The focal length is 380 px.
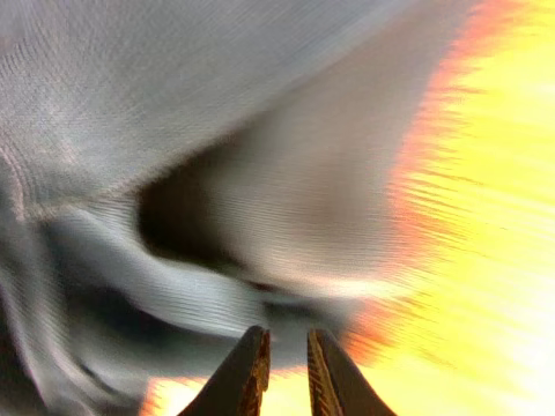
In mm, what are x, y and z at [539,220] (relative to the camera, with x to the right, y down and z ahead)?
(71, 3, 99)

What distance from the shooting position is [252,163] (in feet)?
0.433

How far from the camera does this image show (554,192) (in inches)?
3.77

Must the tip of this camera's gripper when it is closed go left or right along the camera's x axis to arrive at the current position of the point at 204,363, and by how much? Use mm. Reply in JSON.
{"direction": "left", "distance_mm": 36}

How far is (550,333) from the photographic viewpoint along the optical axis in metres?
0.108

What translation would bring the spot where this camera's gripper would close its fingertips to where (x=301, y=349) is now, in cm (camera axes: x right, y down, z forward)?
(0.7, 2.1, 5.3)

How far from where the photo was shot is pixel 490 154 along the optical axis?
3.89 inches

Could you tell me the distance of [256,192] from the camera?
0.135 meters

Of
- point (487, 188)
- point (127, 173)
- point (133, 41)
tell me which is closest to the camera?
point (487, 188)

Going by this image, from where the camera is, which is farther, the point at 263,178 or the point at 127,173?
the point at 127,173

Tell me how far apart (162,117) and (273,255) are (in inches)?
2.57

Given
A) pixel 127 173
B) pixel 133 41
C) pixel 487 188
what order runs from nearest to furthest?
pixel 487 188 → pixel 133 41 → pixel 127 173

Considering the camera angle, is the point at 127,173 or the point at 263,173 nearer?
the point at 263,173

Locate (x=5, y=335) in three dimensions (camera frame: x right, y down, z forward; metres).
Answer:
(-0.156, 0.074, 0.218)

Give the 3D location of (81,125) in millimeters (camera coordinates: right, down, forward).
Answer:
(-80, -34, 154)

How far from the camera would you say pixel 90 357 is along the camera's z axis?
7.96 inches

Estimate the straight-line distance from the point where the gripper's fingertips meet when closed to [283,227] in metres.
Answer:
0.049

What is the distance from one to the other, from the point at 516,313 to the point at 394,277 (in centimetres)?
3.6

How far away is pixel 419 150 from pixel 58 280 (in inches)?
7.22

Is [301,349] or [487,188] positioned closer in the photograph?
[487,188]

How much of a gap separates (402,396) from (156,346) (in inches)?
4.49

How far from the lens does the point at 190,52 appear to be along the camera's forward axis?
124mm

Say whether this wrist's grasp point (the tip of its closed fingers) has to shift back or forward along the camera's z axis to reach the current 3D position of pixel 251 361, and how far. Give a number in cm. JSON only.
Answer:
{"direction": "back", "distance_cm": 2.3}

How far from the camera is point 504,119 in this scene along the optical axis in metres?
0.095

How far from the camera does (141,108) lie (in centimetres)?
14.0

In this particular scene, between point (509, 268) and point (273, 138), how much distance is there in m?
0.082
